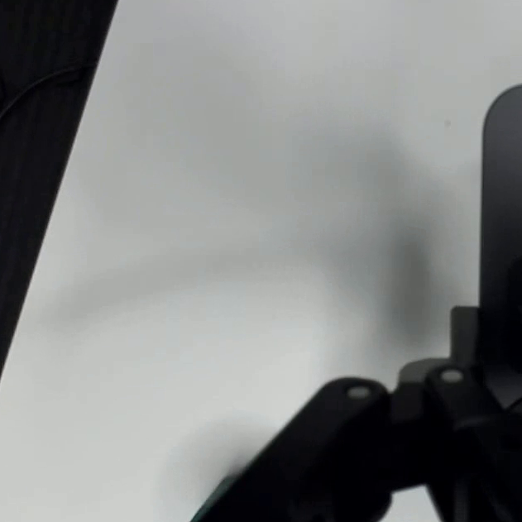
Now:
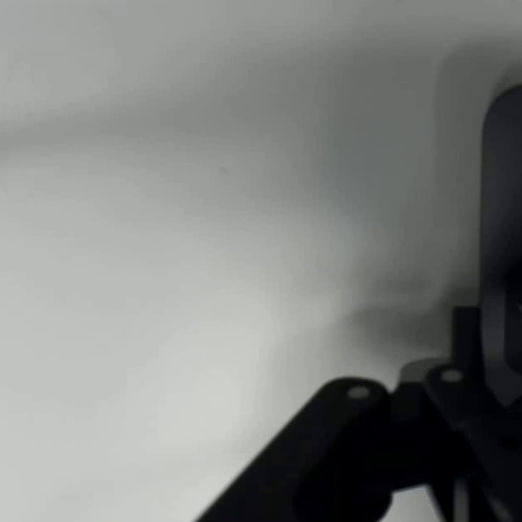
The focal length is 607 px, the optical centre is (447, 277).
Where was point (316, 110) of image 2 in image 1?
[496, 88]
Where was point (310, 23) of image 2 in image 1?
[489, 41]
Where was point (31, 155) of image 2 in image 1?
[343, 128]
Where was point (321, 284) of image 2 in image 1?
hidden
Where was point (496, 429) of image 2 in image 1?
on the gripper
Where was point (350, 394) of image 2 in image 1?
on the gripper
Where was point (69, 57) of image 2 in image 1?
[361, 73]
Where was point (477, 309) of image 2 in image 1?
on the gripper
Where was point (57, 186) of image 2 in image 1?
[357, 145]
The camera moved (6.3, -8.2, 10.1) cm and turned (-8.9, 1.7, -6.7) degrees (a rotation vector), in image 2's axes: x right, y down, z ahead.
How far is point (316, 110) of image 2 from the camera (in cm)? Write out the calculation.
In image 1: (496, 88)
Lens distortion: small
Without the rotation = (496, 88) rotated by (8.9, -1.7, 6.7) degrees = (509, -14)
Parallax in x = 509 - 316 = 193 px
Pixels from centre = 509 - 447 = 62 px
Depth = (focal length * move right - pixels from centre * move ahead) / parallax = (607 * 6.3 - 62 * 10.1) / 193 = (3824.1 - 626.2) / 193 = 3197.9 / 193 = 16.6 cm
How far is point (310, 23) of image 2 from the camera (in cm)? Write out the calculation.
In image 1: (489, 41)
Lens distortion: small
Without the rotation = (489, 41) rotated by (8.9, -1.7, 6.7) degrees = (509, -68)
Parallax in x = 509 - 310 = 199 px
Pixels from centre = 509 - 447 = 62 px
Depth = (focal length * move right - pixels from centre * move ahead) / parallax = (607 * 6.3 - 62 * 10.1) / 199 = (3824.1 - 626.2) / 199 = 3197.9 / 199 = 16.1 cm
